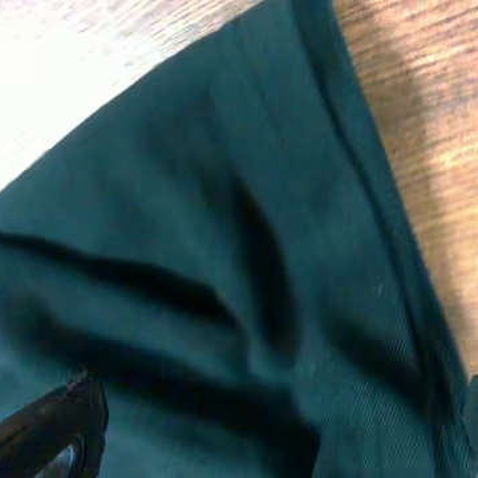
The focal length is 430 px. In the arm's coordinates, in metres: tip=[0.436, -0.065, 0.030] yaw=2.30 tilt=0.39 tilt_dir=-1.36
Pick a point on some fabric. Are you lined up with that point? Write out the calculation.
Fabric: at (189, 260)
Where the gripper would land: (335, 330)
Error right in the picture ≈ -0.050 m
Error up in the picture ≈ 0.016 m
Picture right, in the arm's axes = (cos(yaw), sin(yaw)) = (cos(2.30), sin(2.30)) = (-0.666, 0.746)
Picture up, in the arm's axes = (-sin(yaw), cos(yaw)) = (-0.746, -0.666)
Move = error right × picture right + error up × picture up = -0.050 × (-0.666, 0.746) + 0.016 × (-0.746, -0.666) = (0.021, -0.048) m
Target = tip + move = (0.436, -0.065) + (0.021, -0.048) = (0.457, -0.113) m
Distance to move = √(0.021² + (-0.048)²) = 0.052 m
Lined up (within 0.02 m)? 0.052 ≥ 0.02, so no
